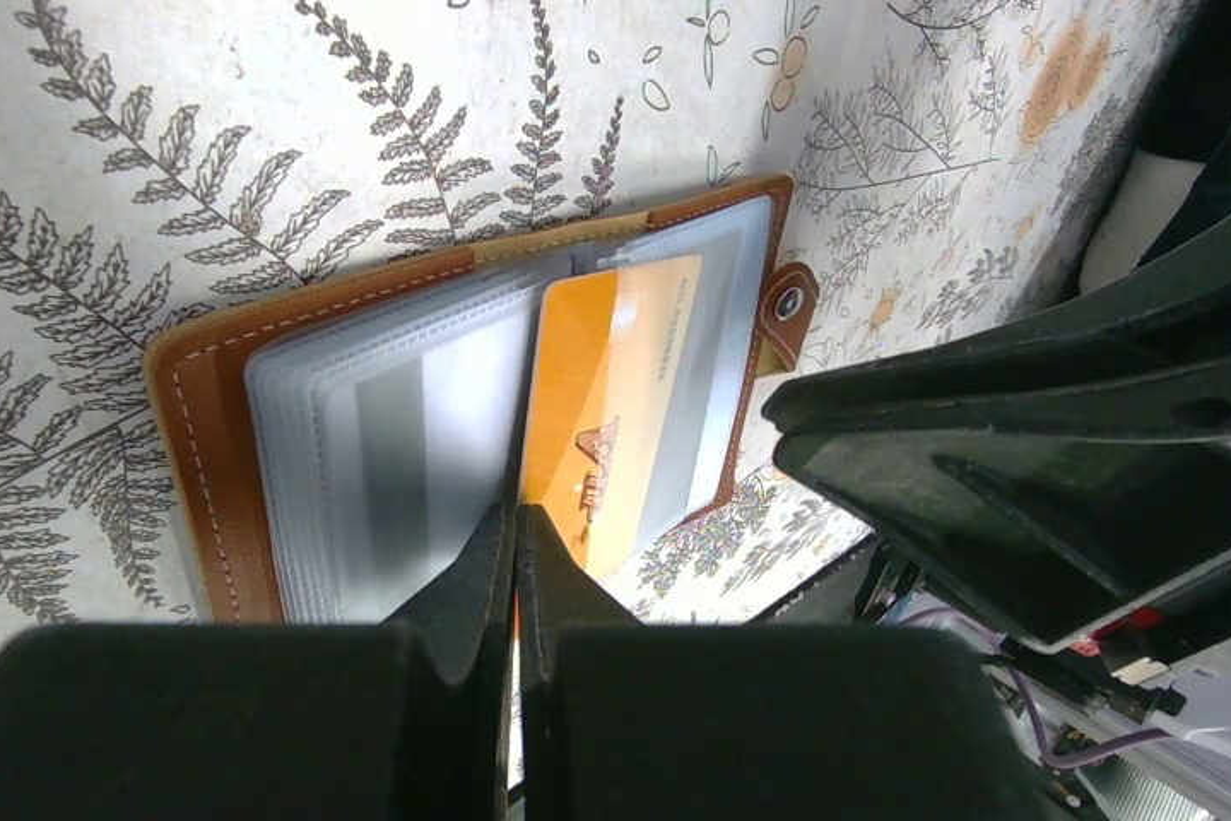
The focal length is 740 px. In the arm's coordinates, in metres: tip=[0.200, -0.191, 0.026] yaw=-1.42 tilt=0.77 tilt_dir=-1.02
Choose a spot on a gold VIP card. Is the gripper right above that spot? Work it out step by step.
Gold VIP card: at (614, 312)
Going straight down, the gripper lands at: (466, 470)
Error right in the image: about 0.028 m
Error up in the image: about 0.034 m
Image right, in the arm's axes = (cos(yaw), sin(yaw)) = (cos(-1.42), sin(-1.42)) = (0.150, -0.989)
Image up, in the arm's axes = (-sin(yaw), cos(yaw)) = (0.989, 0.150)
Move = error right * image right + error up * image up = 0.028 * (0.150, -0.989) + 0.034 * (0.989, 0.150) = (0.038, -0.023) m
New position = tip + move = (0.200, -0.191) + (0.038, -0.023) = (0.238, -0.214) m
Length of the move = sqrt(0.038^2 + (-0.023)^2) = 0.044 m
Lined up (within 0.02 m)? 0.044 >= 0.02, so no
